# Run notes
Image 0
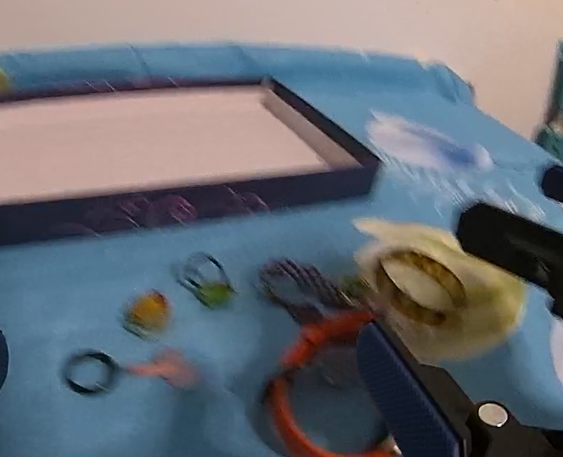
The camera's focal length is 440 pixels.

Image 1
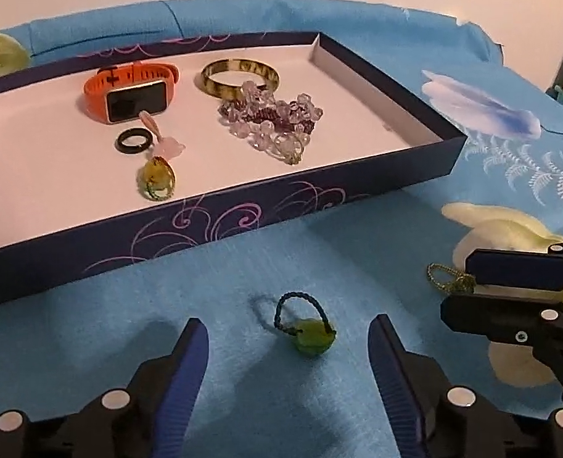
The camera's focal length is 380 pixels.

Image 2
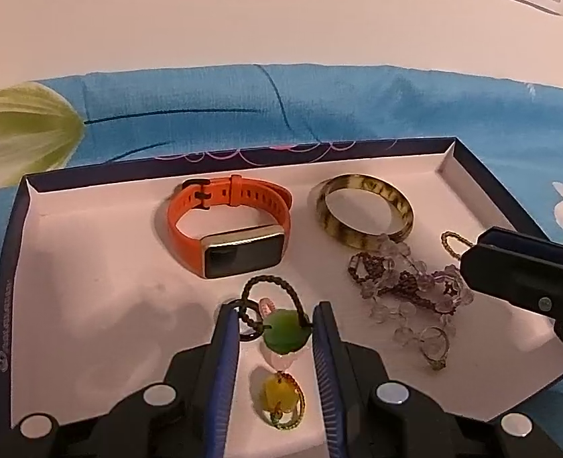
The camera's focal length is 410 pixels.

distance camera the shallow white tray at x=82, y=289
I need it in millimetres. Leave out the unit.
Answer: 188
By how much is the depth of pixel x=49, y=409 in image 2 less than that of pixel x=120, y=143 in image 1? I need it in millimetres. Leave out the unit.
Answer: 65
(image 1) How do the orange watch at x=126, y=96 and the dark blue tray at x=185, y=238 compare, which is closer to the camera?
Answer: dark blue tray
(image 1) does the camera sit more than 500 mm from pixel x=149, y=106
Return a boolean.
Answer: false
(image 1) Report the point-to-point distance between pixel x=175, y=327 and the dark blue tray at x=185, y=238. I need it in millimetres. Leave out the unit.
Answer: 40
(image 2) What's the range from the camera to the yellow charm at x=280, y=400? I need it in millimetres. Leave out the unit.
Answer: 158
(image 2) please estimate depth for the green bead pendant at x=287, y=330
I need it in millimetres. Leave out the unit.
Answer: 127
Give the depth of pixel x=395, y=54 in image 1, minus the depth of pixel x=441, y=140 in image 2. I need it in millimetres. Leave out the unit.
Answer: 110
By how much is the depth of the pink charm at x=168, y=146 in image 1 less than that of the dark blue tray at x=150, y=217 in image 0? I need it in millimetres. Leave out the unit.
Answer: 31
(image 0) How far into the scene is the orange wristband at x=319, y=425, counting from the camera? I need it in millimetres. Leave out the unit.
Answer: 163
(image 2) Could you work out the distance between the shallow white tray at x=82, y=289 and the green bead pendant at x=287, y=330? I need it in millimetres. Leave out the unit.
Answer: 117
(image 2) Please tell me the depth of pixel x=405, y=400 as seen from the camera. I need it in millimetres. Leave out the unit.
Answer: 78
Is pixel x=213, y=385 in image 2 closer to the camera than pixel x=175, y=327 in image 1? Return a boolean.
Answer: true
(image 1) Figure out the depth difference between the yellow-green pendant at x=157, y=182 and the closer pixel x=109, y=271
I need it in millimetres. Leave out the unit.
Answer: 30
